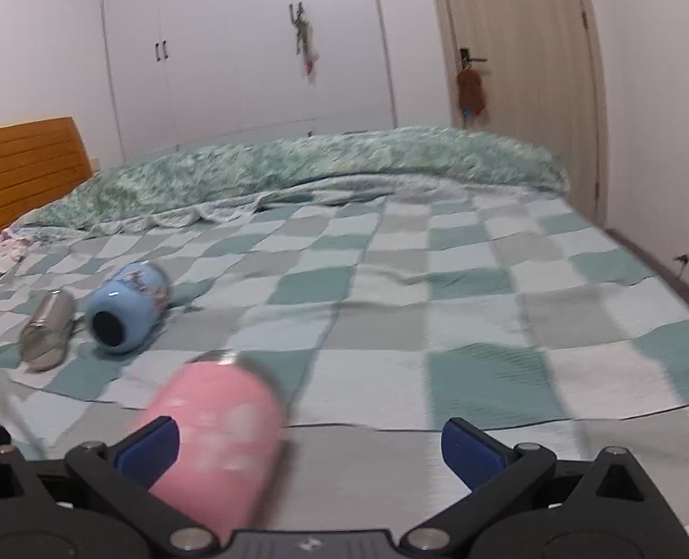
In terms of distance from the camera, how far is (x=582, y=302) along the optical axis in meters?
0.379

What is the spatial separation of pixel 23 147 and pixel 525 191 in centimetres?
210.4

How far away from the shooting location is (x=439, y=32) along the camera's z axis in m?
1.844

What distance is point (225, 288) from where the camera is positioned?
0.550m

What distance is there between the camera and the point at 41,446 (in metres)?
0.238

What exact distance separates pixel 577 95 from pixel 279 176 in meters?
1.850

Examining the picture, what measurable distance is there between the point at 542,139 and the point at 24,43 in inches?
113.19

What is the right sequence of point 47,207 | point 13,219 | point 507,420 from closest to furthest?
point 507,420, point 47,207, point 13,219

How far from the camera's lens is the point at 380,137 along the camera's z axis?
3.526 feet

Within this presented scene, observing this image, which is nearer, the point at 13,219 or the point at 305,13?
the point at 13,219

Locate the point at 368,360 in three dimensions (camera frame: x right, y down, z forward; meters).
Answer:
(0.022, 0.071, 0.352)

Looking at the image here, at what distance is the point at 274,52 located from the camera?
2.003 m

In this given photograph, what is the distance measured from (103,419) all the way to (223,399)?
184mm

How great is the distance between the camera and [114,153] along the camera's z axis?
7.402ft

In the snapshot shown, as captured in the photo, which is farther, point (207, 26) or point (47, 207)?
point (207, 26)

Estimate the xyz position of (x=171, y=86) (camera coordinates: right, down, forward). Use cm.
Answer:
(-102.9, -122.9, 213.5)

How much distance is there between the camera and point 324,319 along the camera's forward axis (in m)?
0.432

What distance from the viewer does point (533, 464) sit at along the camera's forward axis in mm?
79

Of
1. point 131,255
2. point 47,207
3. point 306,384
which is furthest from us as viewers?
point 47,207

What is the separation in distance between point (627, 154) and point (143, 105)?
286.4 cm

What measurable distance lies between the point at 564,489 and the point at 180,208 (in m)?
1.143

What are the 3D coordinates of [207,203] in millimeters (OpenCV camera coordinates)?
(-372, -217, 1061)

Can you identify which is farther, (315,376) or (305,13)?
(305,13)
